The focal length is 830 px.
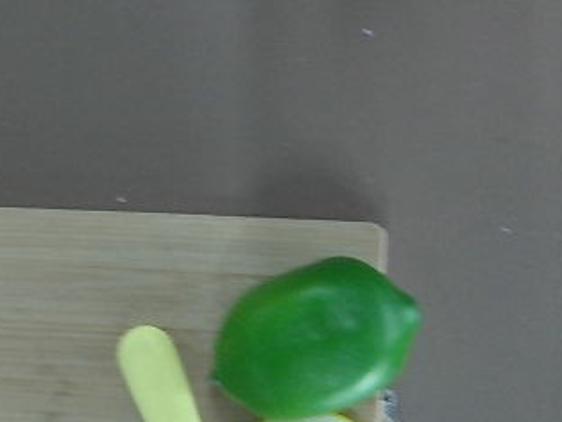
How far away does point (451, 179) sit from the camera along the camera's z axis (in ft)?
1.075

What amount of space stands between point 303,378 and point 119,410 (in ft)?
0.282

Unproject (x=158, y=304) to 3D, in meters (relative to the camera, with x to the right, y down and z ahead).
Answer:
(-0.047, 0.036, 0.313)

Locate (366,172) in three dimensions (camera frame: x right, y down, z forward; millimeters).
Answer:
(33, -15, 327)

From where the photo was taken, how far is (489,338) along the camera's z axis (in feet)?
1.097

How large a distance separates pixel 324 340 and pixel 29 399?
12.4 centimetres

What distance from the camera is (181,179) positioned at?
1.066 feet

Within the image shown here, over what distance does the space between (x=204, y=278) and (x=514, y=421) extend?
0.134 m

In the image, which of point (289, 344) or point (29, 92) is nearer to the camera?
point (289, 344)

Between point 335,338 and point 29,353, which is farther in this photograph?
point 29,353

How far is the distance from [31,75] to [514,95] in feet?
0.619

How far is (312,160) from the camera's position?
0.325 metres

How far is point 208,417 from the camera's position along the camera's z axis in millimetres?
316

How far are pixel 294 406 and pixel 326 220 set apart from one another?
0.240ft

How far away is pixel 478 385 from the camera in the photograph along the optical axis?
33.6 cm

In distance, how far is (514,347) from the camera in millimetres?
335

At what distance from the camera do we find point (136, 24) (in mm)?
319

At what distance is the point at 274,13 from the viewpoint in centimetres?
32.0

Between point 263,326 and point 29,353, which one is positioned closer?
point 263,326

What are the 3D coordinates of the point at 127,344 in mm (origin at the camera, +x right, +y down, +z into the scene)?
(-57, 50, 306)

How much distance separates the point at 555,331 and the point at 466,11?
0.129 m
